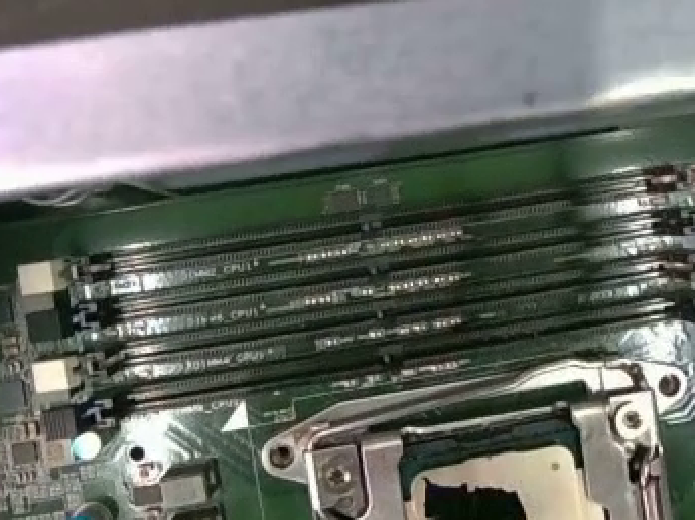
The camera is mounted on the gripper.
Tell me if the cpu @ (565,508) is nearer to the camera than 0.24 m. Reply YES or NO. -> YES
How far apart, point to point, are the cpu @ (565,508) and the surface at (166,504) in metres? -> 0.091 m
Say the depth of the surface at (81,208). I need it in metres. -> 0.187 m
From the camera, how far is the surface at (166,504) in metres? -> 0.186 m
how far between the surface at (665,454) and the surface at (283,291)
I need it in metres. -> 0.102 m
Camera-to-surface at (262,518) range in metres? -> 0.192 m
